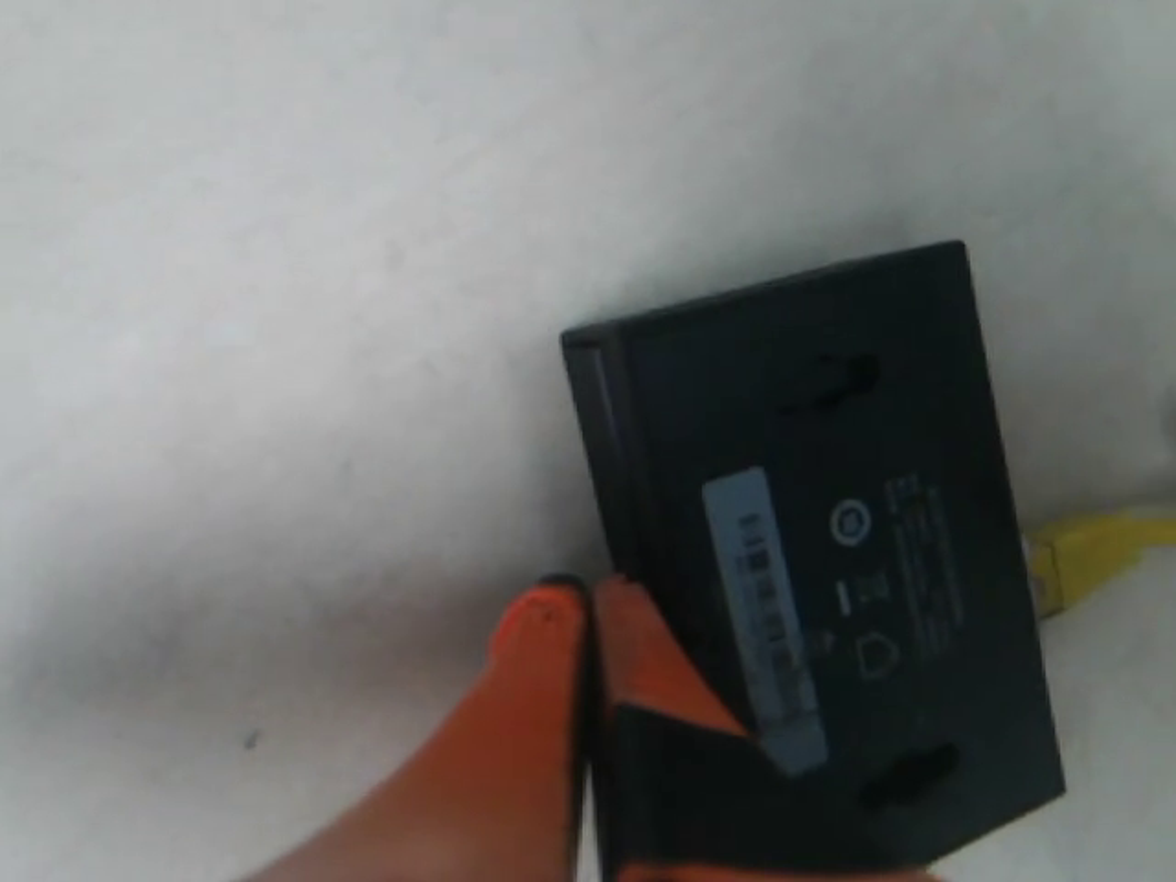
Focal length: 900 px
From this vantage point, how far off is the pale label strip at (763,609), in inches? 4.4 in.
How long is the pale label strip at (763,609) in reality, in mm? 38 mm.
